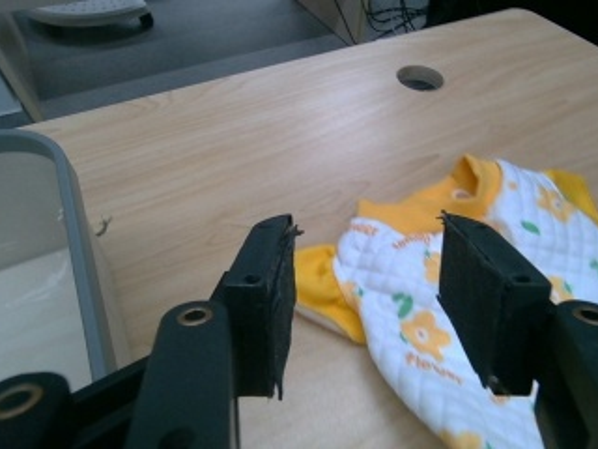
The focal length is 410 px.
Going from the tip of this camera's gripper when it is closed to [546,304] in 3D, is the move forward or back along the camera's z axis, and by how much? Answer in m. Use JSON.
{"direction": "back", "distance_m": 0.045}

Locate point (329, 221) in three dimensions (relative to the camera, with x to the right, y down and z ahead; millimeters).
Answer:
(22, -2, 290)

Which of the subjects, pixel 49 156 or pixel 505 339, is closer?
pixel 505 339

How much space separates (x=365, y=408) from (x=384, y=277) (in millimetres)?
72

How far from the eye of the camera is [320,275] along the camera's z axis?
0.247 metres

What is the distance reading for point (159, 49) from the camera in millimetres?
1500

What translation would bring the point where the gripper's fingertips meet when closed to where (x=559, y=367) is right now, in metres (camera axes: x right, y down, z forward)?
(0.025, 0.016, -0.049)

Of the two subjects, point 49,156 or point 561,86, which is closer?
point 49,156

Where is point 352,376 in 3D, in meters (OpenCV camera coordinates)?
(0.029, 0.083, 0.220)

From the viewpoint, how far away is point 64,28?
5.203 feet

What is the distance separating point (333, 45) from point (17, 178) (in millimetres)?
1512

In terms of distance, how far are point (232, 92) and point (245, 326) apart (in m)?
0.351

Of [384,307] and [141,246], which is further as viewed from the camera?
[141,246]

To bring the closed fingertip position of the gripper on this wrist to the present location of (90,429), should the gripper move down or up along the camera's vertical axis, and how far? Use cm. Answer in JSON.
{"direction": "down", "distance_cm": 2.2}

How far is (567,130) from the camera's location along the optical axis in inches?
14.25

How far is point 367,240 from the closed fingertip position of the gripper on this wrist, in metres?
0.142

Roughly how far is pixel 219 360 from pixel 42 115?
1439 mm

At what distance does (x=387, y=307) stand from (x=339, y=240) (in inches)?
2.62

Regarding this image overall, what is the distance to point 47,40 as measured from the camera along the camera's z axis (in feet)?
5.029

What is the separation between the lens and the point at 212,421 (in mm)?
49

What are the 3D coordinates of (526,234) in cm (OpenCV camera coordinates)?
(14.6, 0.7, 25.0)

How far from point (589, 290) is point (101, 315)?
267mm

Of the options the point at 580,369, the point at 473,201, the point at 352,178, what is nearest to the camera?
the point at 580,369

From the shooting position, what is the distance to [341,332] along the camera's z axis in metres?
0.235

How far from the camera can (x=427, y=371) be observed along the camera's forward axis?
203mm

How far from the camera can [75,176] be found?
0.204 meters

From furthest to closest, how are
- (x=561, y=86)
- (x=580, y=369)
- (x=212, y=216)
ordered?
(x=561, y=86) > (x=212, y=216) > (x=580, y=369)
